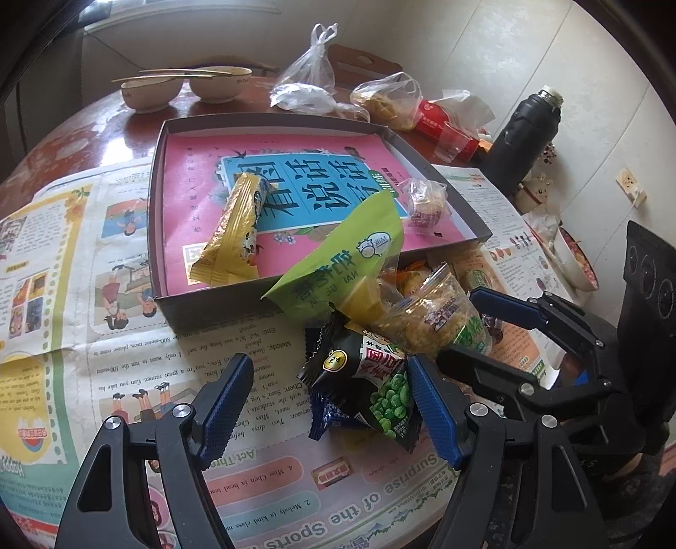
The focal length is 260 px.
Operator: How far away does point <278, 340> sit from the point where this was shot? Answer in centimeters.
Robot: 15.2
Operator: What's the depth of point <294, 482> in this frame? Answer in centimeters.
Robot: 10.7
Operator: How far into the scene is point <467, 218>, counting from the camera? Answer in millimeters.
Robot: 265
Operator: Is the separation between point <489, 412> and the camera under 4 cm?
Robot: no
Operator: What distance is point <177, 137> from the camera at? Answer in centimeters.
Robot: 20.8
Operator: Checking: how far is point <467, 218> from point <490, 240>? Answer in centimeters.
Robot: 8.8
